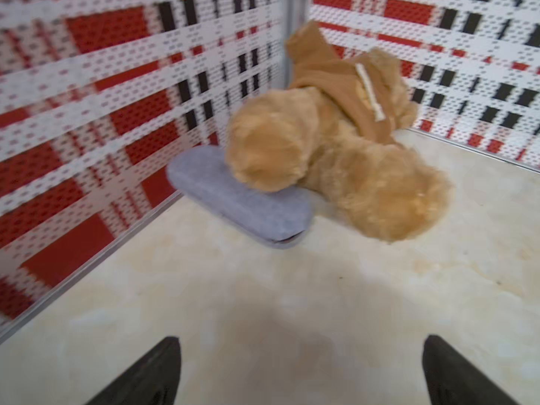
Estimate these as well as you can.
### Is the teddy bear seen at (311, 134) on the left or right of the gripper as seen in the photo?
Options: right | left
right

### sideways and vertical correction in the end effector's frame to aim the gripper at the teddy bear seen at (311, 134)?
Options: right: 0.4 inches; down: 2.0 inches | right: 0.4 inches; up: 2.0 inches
right: 0.4 inches; up: 2.0 inches

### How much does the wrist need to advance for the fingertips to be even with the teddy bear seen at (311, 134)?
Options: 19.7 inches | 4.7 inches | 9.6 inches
4.7 inches

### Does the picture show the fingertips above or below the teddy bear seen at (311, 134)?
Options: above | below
below

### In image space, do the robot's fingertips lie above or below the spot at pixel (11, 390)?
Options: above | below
above

